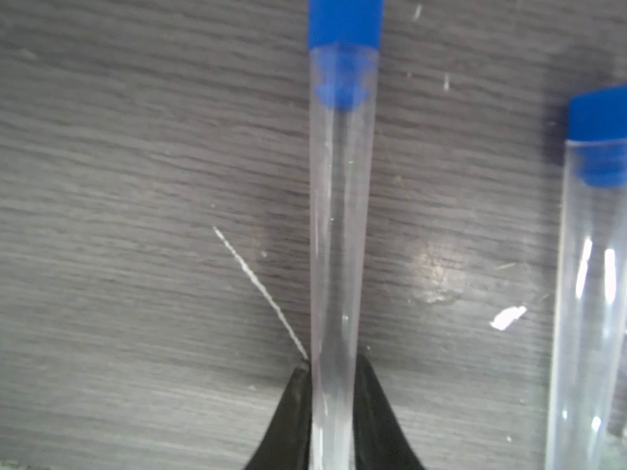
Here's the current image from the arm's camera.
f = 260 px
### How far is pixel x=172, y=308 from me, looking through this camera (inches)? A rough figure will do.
about 4 in

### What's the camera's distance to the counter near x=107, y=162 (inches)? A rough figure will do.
about 3 in

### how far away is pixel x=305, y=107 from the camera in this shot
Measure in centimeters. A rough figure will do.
about 7 cm

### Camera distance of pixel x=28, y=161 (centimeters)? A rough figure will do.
about 8 cm

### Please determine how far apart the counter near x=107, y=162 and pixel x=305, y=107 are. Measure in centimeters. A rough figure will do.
about 6 cm

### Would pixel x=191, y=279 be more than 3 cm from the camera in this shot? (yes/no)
yes

